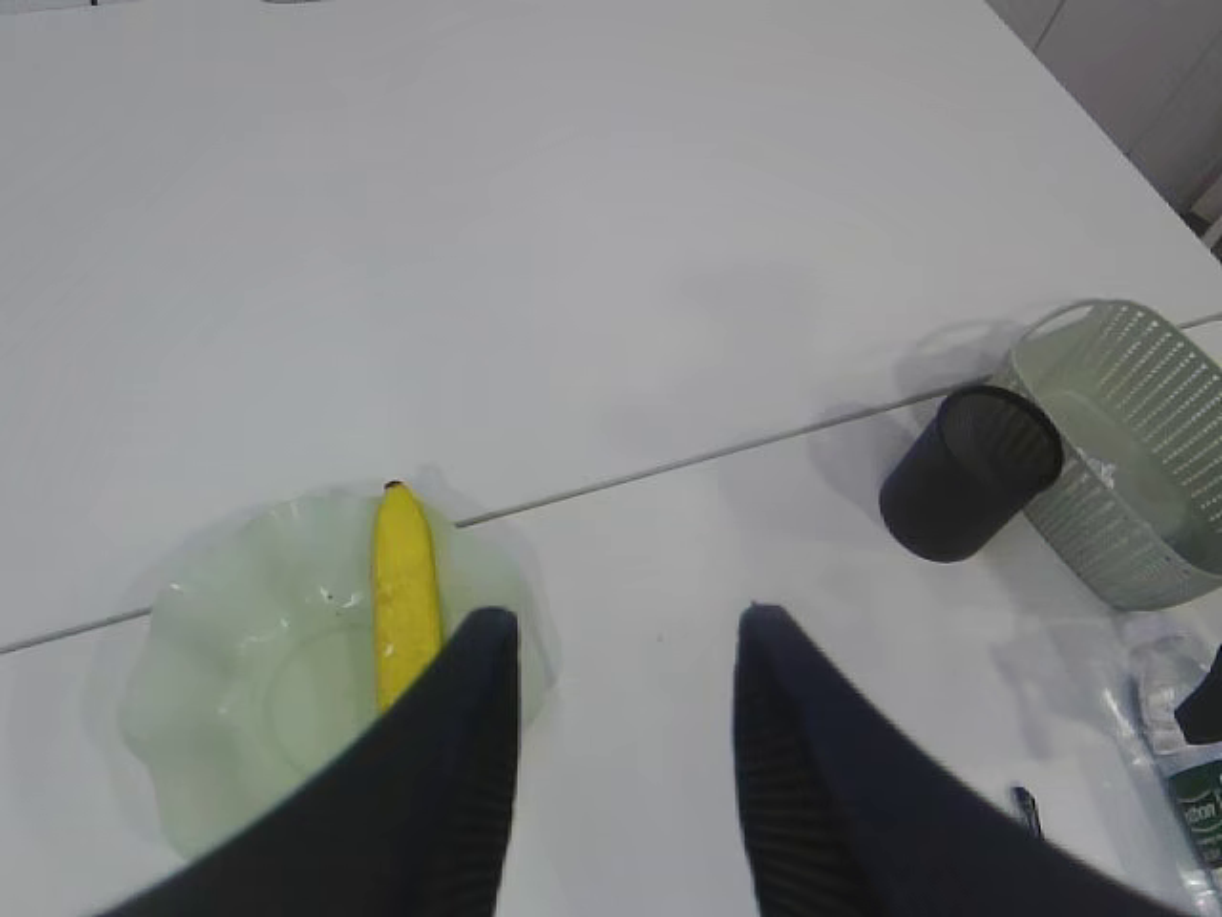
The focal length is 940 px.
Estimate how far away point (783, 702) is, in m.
0.093
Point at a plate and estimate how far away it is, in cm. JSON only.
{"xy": [231, 709], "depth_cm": 53.3}
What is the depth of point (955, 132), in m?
0.938
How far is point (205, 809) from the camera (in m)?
0.480
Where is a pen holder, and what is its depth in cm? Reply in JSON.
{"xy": [965, 501], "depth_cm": 60.2}
